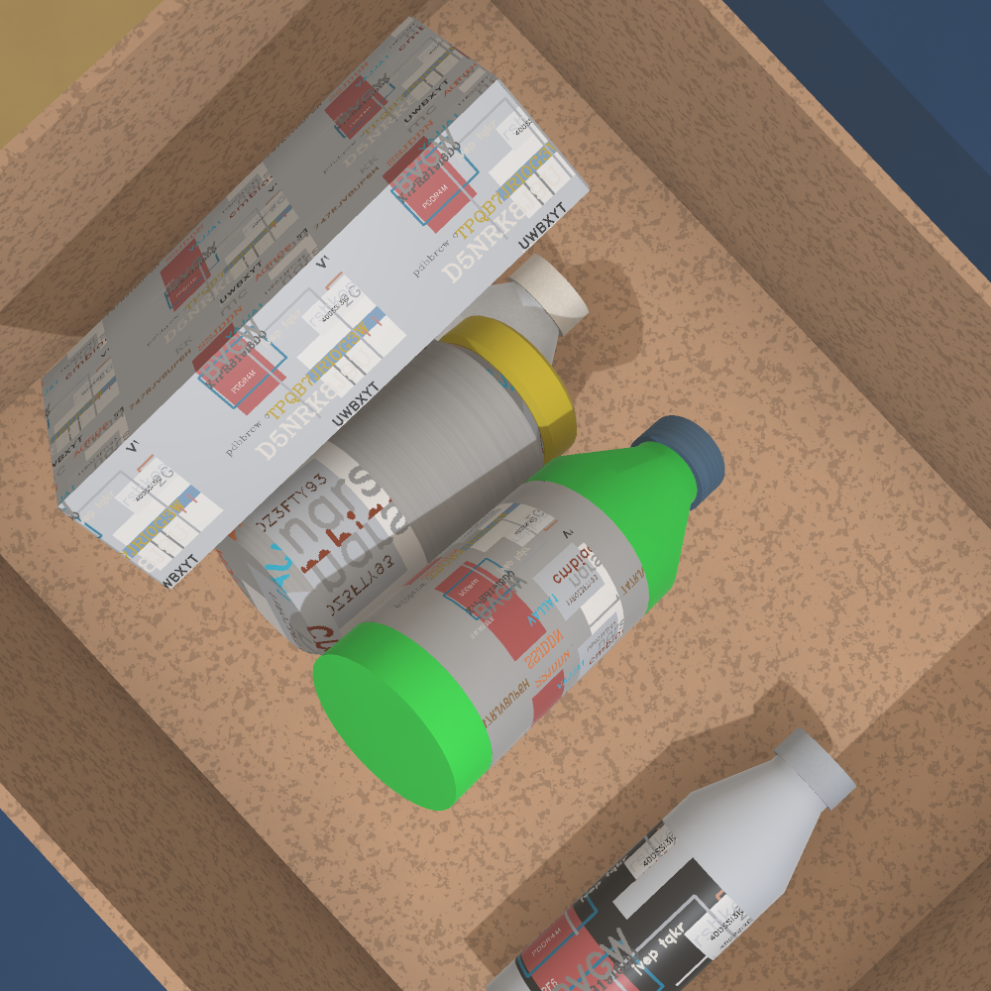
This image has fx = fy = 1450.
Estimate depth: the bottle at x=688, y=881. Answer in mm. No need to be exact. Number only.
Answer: 516
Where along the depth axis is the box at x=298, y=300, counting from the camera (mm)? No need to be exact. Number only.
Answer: 397
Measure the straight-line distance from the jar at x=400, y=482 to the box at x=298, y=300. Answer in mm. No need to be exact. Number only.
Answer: 68
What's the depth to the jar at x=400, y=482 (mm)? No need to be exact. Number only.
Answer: 436
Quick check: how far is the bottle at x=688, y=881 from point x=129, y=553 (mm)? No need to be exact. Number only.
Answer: 234
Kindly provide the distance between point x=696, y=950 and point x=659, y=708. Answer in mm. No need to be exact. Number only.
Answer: 94
